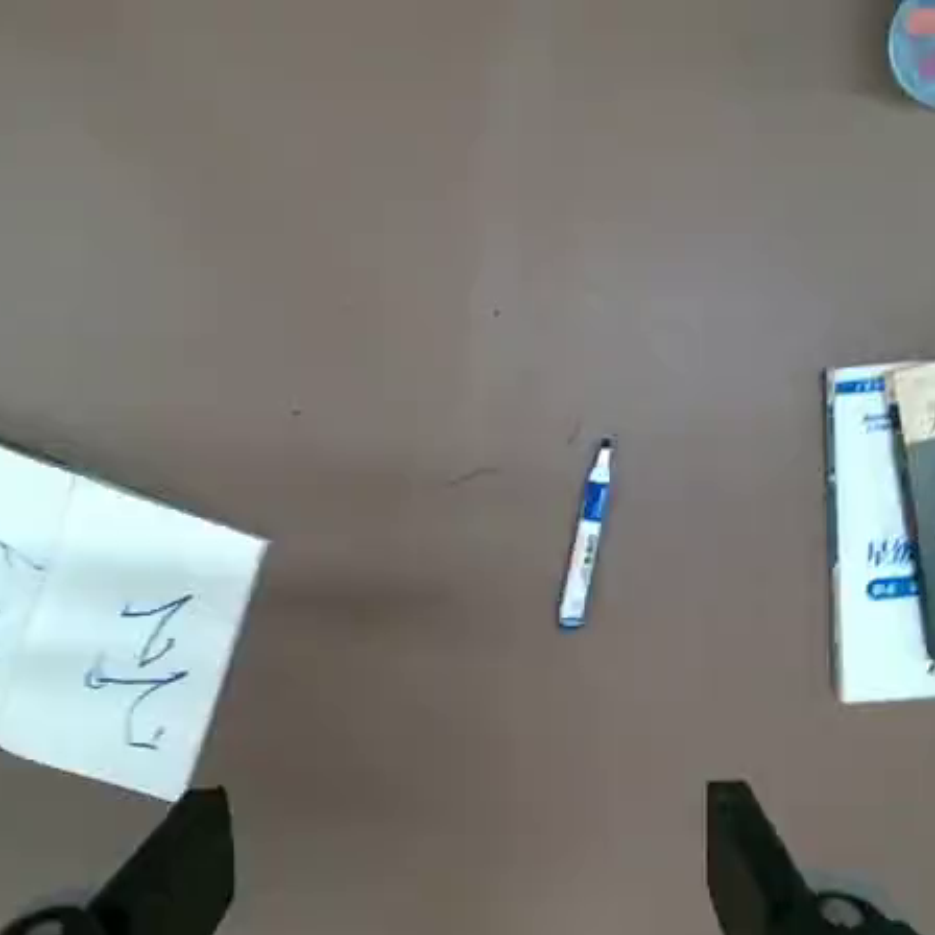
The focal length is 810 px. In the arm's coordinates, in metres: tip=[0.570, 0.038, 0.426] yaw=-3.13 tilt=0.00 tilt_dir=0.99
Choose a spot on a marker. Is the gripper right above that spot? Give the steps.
Marker: at (597, 481)
Where the gripper would land: (511, 511)
Error right in the picture ≈ 0.060 m
Error up in the picture ≈ 0.022 m
Picture right, in the arm's axes = (cos(yaw), sin(yaw)) = (cos(-3.13), sin(-3.13)) = (-1.000, -0.012)
Picture up, in the arm's axes = (-sin(yaw), cos(yaw)) = (0.012, -1.000)
Move = error right · picture right + error up · picture up = 0.060 · (-1.000, -0.012) + 0.022 · (0.012, -1.000) = (-0.060, -0.023) m
Target = tip + move = (0.570, 0.038) + (-0.060, -0.023) = (0.510, 0.015) m
Length of the move = √((-0.060)² + (-0.023)²) = 0.064 m
Lined up (within 0.02 m)? 0.064 ≥ 0.02, so no
